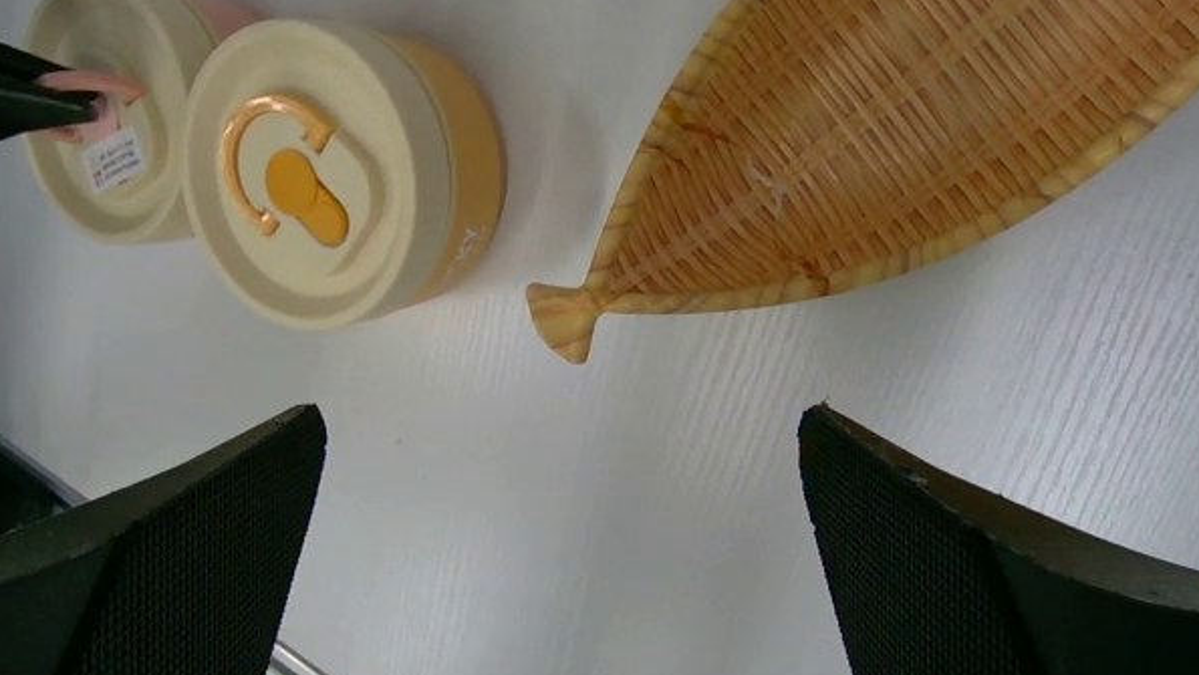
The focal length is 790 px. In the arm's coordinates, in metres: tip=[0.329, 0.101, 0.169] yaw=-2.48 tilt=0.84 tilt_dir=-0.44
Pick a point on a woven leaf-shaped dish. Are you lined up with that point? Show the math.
Woven leaf-shaped dish: at (990, 11)
Going straight down, the gripper lands at: (756, 308)
Offset right in the picture ≈ 0.070 m
Offset up in the picture ≈ 0.096 m
Picture right, in the arm's axes = (cos(yaw), sin(yaw)) = (cos(-2.48), sin(-2.48)) = (-0.789, -0.614)
Picture up, in the arm's axes = (-sin(yaw), cos(yaw)) = (0.614, -0.789)
Move = offset right × picture right + offset up × picture up = 0.070 × (-0.789, -0.614) + 0.096 × (0.614, -0.789) = (0.004, -0.119) m
New position = tip + move = (0.329, 0.101) + (0.004, -0.119) = (0.333, -0.018) m
Distance to move = √(0.004² + (-0.119)²) = 0.119 m
Lined up (within 0.02 m)? 0.119 ≥ 0.02, so no
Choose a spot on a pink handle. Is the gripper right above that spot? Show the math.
Pink handle: at (95, 81)
Going straight down, the gripper lands at: (756, 308)
Offset right in the picture ≈ -0.261 m
Offset up in the picture ≈ 0.087 m
Picture right, in the arm's axes = (cos(yaw), sin(yaw)) = (cos(-2.48), sin(-2.48)) = (-0.789, -0.614)
Picture up, in the arm's axes = (-sin(yaw), cos(yaw)) = (0.614, -0.789)
Move = offset right × picture right + offset up × picture up = -0.261 × (-0.789, -0.614) + 0.087 × (0.614, -0.789) = (0.259, 0.092) m
New position = tip + move = (0.329, 0.101) + (0.259, 0.092) = (0.588, 0.193) m
Distance to move = √(0.259² + 0.092²) = 0.275 m
Lined up (within 0.02 m)? 0.275 ≥ 0.02, so no
